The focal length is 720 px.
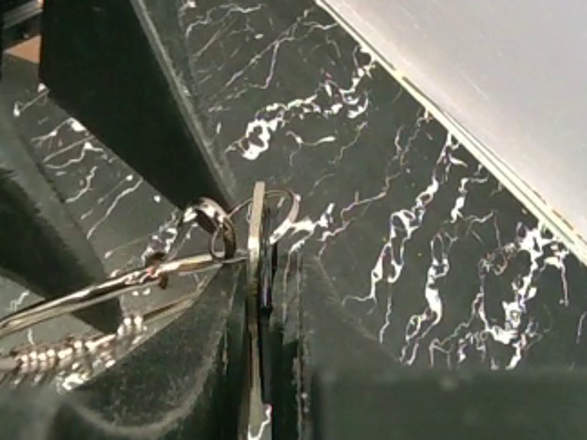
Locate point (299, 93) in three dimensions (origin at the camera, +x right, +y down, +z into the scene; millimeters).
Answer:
(6, -119, 664)

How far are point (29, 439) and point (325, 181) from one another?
610 mm

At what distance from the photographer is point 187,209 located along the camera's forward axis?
0.679 ft

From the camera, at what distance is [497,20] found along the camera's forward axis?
668mm

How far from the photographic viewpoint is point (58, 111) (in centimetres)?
54.7

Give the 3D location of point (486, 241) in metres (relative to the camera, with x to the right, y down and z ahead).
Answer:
(0.193, 0.021, 0.709)

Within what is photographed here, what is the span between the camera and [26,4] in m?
0.190

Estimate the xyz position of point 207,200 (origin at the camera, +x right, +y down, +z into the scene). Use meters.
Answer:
(-0.023, -0.006, 0.193)

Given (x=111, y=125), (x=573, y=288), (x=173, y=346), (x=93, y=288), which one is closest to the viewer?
(x=173, y=346)

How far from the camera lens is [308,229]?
61.6 cm

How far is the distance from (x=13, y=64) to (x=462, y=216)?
1.414 ft

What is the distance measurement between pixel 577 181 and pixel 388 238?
9.38 inches

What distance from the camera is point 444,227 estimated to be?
69.0 cm

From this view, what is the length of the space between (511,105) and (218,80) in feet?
1.006

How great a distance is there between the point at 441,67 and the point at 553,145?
0.465ft

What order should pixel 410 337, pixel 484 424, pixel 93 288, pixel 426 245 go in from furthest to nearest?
pixel 426 245
pixel 410 337
pixel 93 288
pixel 484 424

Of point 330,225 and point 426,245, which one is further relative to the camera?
point 426,245

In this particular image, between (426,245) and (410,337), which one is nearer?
(410,337)

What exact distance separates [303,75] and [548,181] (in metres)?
0.297

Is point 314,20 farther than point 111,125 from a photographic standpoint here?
Yes

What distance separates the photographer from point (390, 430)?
0.120 feet

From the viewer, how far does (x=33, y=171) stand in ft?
0.490

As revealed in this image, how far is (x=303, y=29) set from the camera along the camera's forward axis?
0.693m
